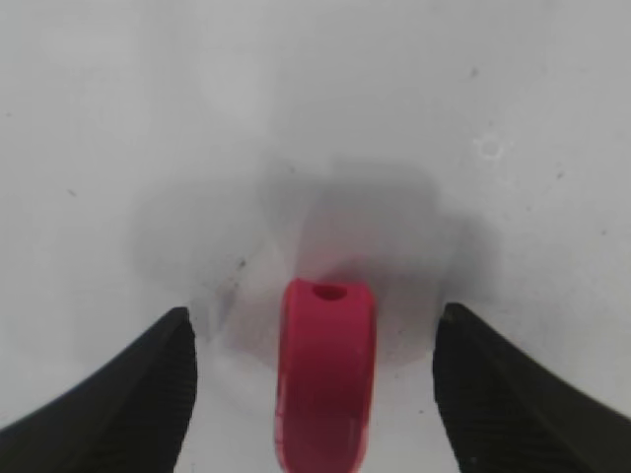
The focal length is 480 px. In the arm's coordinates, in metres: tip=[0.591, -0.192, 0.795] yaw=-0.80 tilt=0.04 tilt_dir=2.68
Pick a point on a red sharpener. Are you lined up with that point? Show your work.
Red sharpener: pixel (325, 374)
Spot straight below the gripper: (313, 320)
Error right in the picture ≈ 0.003 m
Error up in the picture ≈ 0.005 m (as if seen from straight overhead; perspective puts the point's pixel below the landing spot)
Picture right, in the arm's axes = (cos(yaw), sin(yaw)) = (cos(-0.80), sin(-0.80)) = (0.697, -0.717)
Picture up, in the arm's axes = (-sin(yaw), cos(yaw)) = (0.717, 0.697)
Move = error right × picture right + error up × picture up = 0.003 × (0.697, -0.717) + 0.005 × (0.717, 0.697) = (0.006, 0.001) m
Goal = tip + move = (0.591, -0.192) + (0.006, 0.001) = (0.597, -0.191) m
Distance to move = √(0.006² + 0.001²) = 0.006 m
Lined up (within 0.02 m)? 0.006 < 0.02, so yes
